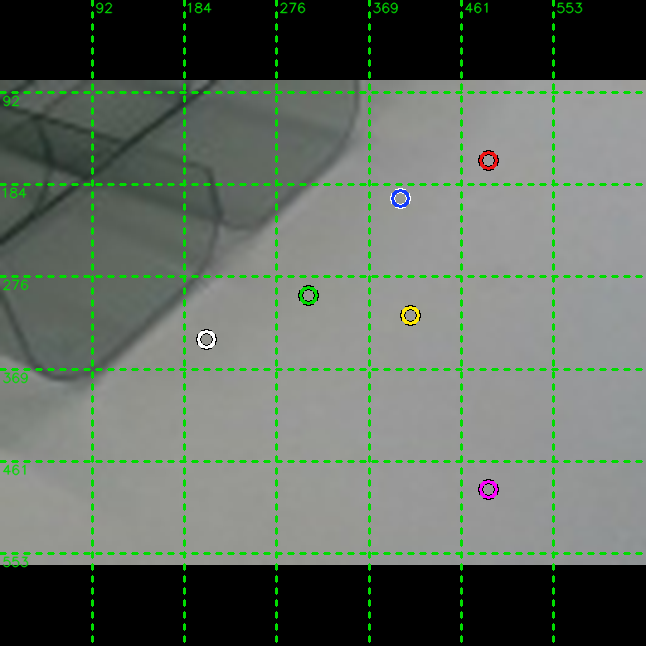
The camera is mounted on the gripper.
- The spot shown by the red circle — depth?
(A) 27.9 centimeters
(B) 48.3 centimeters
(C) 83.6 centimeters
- A
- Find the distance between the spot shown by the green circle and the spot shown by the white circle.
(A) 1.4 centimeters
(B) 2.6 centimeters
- B
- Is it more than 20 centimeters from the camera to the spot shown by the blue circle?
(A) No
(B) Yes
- B
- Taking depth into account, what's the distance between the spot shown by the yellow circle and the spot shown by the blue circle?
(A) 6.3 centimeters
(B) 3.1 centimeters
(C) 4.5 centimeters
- C
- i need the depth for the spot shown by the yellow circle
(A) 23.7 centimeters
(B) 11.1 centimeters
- A
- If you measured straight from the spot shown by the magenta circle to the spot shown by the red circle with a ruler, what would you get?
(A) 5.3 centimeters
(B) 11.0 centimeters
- B
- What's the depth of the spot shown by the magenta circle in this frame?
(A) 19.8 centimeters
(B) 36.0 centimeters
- A
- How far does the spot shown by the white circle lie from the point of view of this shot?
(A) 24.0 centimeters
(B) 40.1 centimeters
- A
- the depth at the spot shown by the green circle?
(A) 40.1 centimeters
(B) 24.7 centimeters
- B
